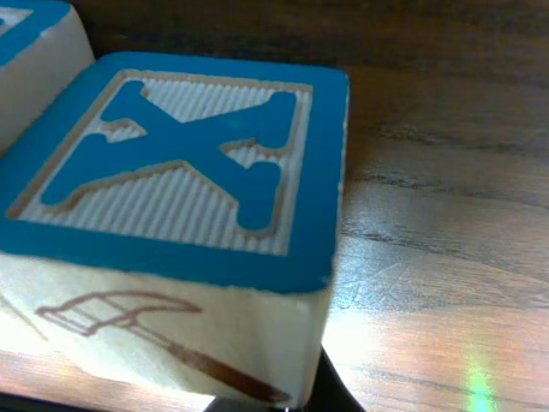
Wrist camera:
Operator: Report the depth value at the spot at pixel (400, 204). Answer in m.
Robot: Around 0.062 m.
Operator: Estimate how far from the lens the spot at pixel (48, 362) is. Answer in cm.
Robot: Approximately 17.5 cm.
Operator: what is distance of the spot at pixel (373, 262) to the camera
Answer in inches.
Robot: 2.9 in or so.
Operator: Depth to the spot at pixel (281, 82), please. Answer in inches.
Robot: I'd say 1.8 in.
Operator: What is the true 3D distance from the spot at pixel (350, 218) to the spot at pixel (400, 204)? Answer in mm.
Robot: The distance is about 9 mm.
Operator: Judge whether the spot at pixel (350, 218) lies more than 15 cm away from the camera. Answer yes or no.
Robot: no
